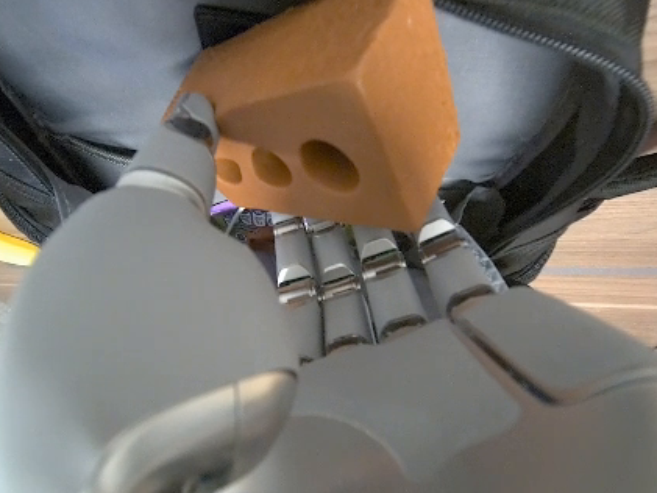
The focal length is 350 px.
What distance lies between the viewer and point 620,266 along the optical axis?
0.422 m

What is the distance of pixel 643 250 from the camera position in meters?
0.396

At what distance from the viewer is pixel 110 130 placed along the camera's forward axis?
19.6 centimetres

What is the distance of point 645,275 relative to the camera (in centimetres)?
43.6

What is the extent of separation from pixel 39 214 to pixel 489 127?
268 mm

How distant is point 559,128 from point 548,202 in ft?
0.108

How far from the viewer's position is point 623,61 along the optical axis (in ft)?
0.364

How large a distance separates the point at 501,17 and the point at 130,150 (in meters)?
0.210

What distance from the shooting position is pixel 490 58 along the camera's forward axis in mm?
155

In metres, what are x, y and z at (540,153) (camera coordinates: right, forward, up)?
(0.108, 0.193, 0.043)

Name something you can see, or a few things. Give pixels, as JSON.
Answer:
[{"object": "orange-brown block", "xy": [328, 108]}]

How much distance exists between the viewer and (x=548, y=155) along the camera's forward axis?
18.8cm

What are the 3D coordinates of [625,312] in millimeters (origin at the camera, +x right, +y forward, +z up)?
(409, 523, -87)

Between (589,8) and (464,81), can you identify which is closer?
(589,8)

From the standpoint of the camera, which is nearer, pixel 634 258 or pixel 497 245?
pixel 497 245

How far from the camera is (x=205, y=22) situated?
13.3 centimetres

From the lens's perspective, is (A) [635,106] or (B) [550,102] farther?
(B) [550,102]

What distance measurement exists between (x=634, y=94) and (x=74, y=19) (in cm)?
20.2
